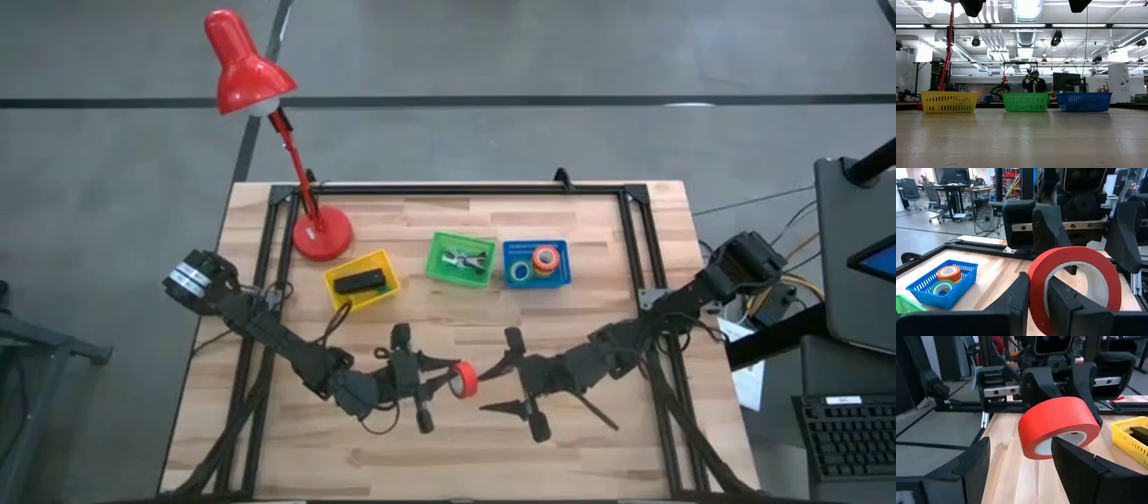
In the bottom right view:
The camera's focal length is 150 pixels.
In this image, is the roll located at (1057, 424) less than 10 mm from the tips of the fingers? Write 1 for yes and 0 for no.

0

